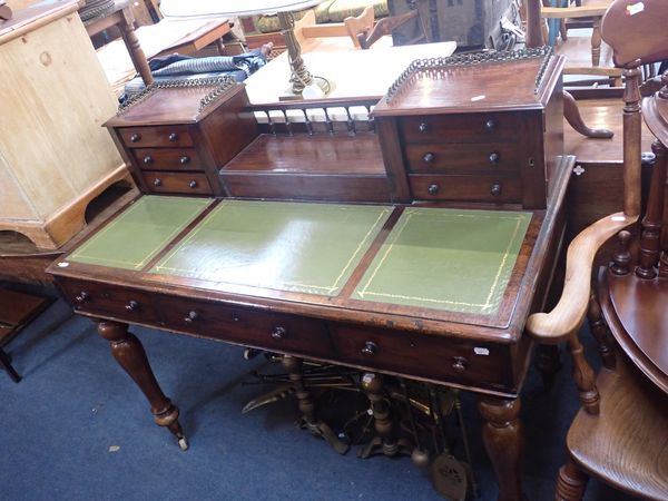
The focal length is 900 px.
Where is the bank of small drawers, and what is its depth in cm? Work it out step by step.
Position in the image: (305, 336)
Edges: (65, 293), (512, 376)
Apparent size = √((512 - 65)² + (376 - 293)²) = 455 px
Actual size ≈ 108.8 cm
Distance = focal length × actual size / apparent size = 900 × 108.8 / 455 = 215.2 cm
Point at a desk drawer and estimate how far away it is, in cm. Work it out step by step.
Position in the image: (423, 355)
Edges: (332, 340), (510, 371)
Apparent size = √((510 - 332)² + (371 - 340)²) = 181 px
Actual size ≈ 40.6 cm
Distance = focal length × actual size / apparent size = 900 × 40.6 / 181 = 201.9 cm
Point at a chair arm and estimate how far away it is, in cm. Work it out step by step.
Position in the image: (576, 282)
Edges: (544, 341), (612, 214)
Apparent size = √((612 - 544)² + (341 - 214)²) = 144 px
Actual size ≈ 30.6 cm
Distance = focal length × actual size / apparent size = 900 × 30.6 / 144 = 191.2 cm
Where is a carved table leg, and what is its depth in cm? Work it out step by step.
Position in the image: (141, 375)
Edges: (108, 322), (187, 448)
Apparent size = √((187 - 108)² + (448 - 322)²) = 149 px
Actual size ≈ 43.4 cm
Distance = focal length × actual size / apparent size = 900 × 43.4 / 149 = 262.1 cm
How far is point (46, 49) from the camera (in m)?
2.588
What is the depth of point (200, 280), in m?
2.222
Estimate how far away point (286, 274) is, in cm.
216.1
